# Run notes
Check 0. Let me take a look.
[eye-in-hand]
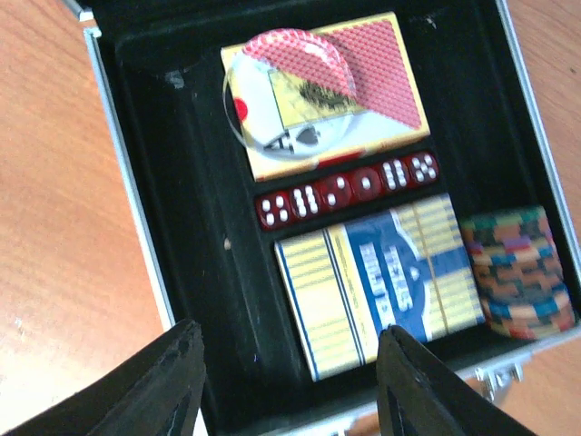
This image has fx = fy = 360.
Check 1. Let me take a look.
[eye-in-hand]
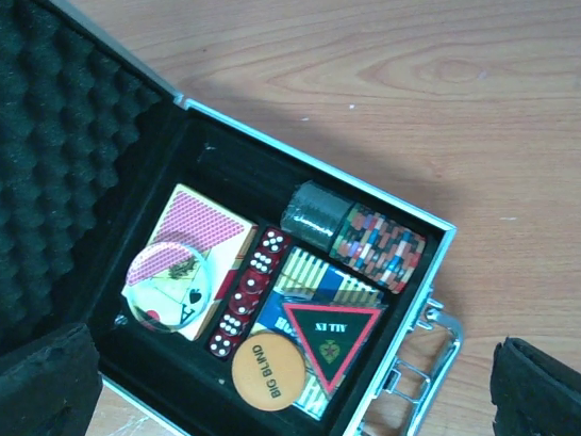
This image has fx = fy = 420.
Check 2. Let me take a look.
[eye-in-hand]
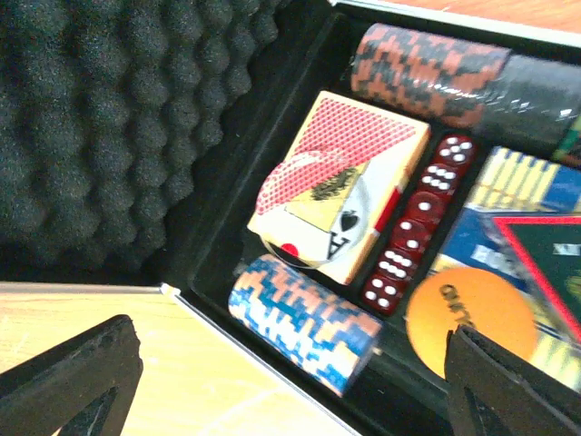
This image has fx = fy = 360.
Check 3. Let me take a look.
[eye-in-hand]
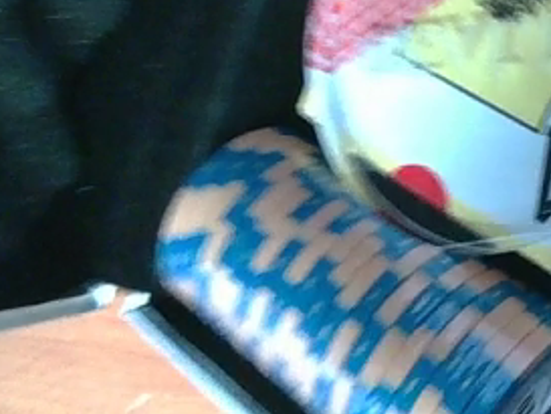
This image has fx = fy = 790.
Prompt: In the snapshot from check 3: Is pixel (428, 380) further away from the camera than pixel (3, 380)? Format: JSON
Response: {"value": false}

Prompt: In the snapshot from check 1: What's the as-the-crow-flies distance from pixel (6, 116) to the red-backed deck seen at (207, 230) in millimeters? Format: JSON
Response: {"value_mm": 134}

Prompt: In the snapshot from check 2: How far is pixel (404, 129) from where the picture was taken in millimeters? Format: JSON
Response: {"value_mm": 179}

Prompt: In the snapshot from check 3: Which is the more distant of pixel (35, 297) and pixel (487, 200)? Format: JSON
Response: {"value": "pixel (35, 297)"}

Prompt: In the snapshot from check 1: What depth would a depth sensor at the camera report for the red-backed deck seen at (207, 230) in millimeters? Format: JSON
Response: {"value_mm": 289}

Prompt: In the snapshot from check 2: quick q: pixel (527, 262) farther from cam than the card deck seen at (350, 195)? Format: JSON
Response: {"value": false}

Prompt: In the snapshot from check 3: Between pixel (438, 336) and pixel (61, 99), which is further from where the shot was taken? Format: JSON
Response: {"value": "pixel (61, 99)"}

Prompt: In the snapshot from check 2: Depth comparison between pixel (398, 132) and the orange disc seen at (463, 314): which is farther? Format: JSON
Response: {"value": "pixel (398, 132)"}

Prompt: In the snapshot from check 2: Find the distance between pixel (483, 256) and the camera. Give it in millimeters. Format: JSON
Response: {"value_mm": 153}

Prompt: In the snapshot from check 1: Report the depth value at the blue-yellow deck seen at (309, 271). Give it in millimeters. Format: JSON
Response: {"value_mm": 274}

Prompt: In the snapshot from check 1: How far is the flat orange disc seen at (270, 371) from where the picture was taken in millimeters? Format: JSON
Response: {"value_mm": 269}

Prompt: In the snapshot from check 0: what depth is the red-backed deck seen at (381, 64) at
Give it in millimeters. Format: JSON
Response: {"value_mm": 176}

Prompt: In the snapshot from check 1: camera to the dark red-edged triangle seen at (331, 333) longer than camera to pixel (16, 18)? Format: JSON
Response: {"value": true}

